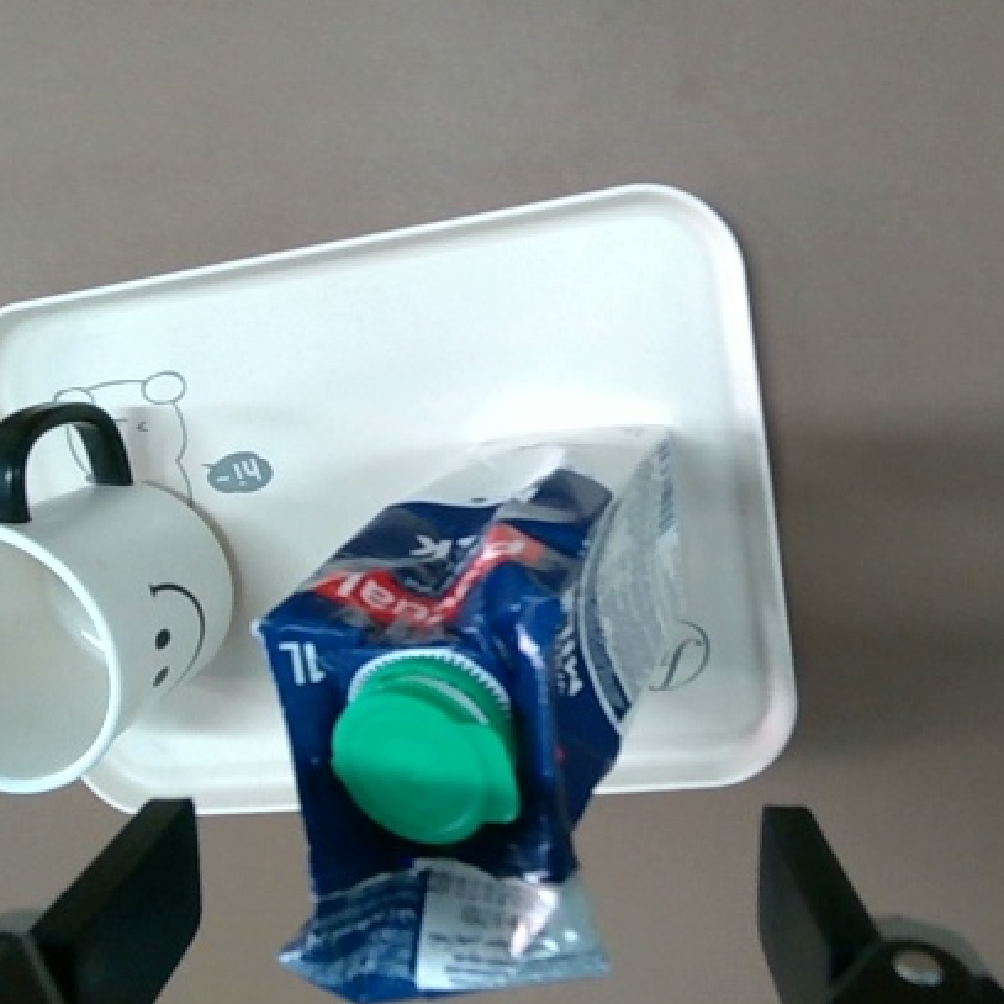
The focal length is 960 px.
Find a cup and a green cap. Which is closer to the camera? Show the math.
Cup: at (28, 627), depth: about 37.3 cm
Green cap: at (423, 738), depth: about 16.3 cm
Compare the depths: 16.3 < 37.3
Closer to the camera: green cap
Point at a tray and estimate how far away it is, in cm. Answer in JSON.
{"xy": [289, 390], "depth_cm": 36.4}
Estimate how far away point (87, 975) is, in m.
0.115
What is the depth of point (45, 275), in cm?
37.4
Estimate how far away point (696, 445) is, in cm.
33.9
